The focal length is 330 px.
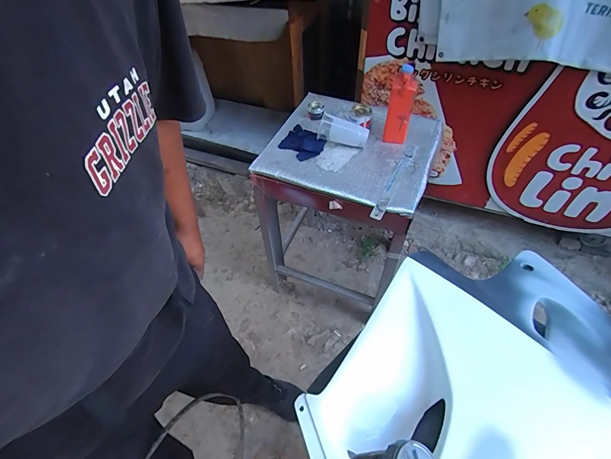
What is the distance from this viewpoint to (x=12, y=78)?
168mm

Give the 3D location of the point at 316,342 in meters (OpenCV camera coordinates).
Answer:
(0.044, 0.472, 1.385)

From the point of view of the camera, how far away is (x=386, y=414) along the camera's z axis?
0.504 meters

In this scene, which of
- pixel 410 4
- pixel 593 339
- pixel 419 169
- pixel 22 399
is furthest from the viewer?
pixel 410 4

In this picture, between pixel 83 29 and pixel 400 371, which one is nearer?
pixel 83 29

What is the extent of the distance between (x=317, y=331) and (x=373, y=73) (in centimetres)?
106.6

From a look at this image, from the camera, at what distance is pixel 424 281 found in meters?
0.624

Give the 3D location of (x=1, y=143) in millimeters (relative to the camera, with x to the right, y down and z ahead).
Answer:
(-157, -44, 171)

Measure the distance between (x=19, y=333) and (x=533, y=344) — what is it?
623 millimetres

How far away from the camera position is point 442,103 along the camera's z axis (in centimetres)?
127.3

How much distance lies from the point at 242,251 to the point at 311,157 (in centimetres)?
86.1

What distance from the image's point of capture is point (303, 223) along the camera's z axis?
1.795m

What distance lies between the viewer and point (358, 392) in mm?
536

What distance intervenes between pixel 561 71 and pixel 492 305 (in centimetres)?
81.8

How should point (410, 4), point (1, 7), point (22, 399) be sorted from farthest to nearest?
point (410, 4) → point (22, 399) → point (1, 7)

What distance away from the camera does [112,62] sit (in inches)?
8.59

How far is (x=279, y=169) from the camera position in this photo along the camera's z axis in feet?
3.236

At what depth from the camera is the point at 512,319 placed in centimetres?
54.5

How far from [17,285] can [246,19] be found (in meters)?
1.438

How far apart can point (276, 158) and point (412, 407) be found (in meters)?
0.768

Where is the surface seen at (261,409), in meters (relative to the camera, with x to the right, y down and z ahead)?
(-0.165, 0.674, 1.238)

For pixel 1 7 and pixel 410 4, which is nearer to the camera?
pixel 1 7

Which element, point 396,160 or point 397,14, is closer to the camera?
point 396,160
